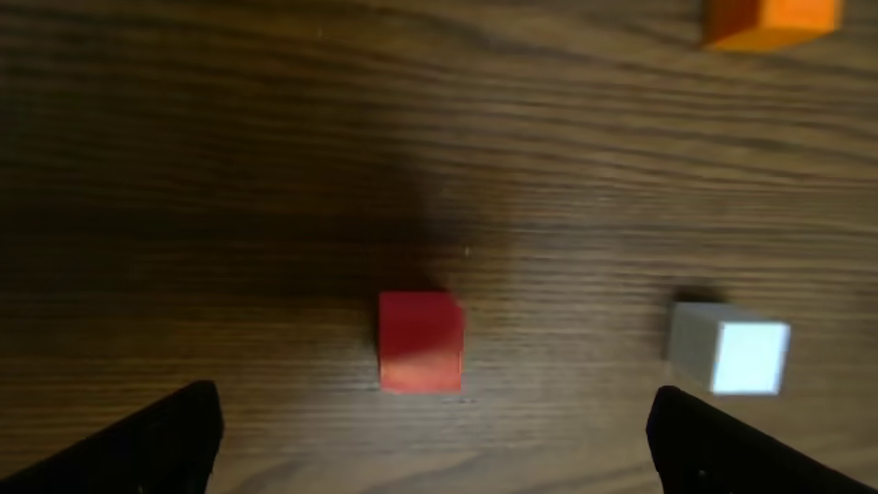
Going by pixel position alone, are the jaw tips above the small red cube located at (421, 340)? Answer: No
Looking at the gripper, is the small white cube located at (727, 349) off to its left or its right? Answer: Right
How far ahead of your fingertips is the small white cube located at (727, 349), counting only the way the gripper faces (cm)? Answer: 5.9 centimeters
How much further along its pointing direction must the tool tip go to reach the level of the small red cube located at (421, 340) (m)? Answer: 0.040 meters
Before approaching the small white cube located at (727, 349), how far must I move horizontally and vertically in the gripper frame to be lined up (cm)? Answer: Right by 10.1 centimeters and down by 2.6 centimeters
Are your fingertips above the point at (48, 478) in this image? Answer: Yes
